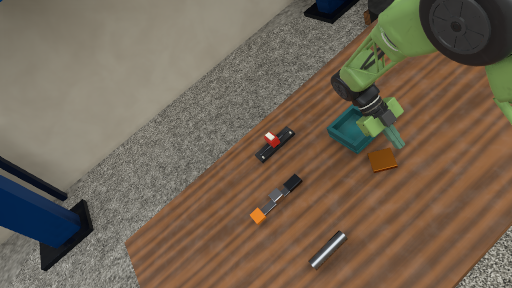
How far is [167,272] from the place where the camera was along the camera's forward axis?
1108 millimetres

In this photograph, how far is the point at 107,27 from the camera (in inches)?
106.30

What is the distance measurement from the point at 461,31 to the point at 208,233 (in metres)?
0.996

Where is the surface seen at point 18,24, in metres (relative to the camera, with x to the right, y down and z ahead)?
(-1.827, -0.919, 2.364)

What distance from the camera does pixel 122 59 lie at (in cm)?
289.2

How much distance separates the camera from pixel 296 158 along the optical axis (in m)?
1.175

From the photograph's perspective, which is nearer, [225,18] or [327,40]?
[327,40]

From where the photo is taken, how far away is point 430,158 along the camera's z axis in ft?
3.154

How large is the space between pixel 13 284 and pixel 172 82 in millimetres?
2310

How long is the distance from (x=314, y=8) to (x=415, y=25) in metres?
3.085

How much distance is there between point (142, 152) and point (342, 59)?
2.281 m

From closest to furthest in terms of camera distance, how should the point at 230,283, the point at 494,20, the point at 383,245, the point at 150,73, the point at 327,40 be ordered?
the point at 494,20
the point at 383,245
the point at 230,283
the point at 327,40
the point at 150,73

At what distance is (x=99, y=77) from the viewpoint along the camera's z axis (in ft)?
9.373

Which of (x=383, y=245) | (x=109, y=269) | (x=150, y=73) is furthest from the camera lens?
(x=150, y=73)

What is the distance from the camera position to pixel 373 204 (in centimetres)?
94.9

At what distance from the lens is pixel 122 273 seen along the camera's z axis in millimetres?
2243

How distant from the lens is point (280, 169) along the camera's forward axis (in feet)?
3.856

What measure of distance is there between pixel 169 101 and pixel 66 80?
97.5cm

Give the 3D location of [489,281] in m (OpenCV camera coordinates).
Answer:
(1.042, 0.613, 1.371)

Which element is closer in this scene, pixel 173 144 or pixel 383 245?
pixel 383 245

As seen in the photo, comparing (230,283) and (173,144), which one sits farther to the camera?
(173,144)

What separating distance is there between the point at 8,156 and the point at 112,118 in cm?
92.2

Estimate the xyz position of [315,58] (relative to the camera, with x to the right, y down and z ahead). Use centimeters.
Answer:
(54.4, -78.1, 280.8)
